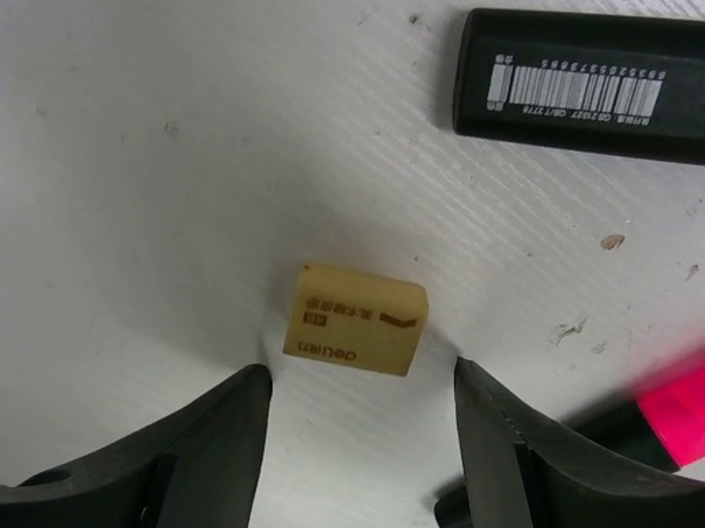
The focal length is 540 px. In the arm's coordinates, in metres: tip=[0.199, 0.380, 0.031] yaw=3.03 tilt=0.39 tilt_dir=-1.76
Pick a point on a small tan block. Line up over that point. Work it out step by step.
Small tan block: pixel (355, 319)
Spot straight below the gripper: (361, 369)
Gap right in the image ~ -0.001 m
Gap up in the image ~ 0.023 m
Image right, in the arm's axes = (cos(yaw), sin(yaw)) = (cos(3.03), sin(3.03)) = (-0.994, 0.111)
Image up, in the arm's axes = (-sin(yaw), cos(yaw)) = (-0.111, -0.994)
Move = gap right * image right + gap up * image up = -0.001 * (-0.994, 0.111) + 0.023 * (-0.111, -0.994) = (-0.002, -0.023) m
New position = tip + move = (0.199, 0.380) + (-0.002, -0.023) = (0.197, 0.357) m
Distance to move = sqrt((-0.002)**2 + (-0.023)**2) = 0.023 m
Already lined up (within 0.02 m)? 0.023 >= 0.02, so no
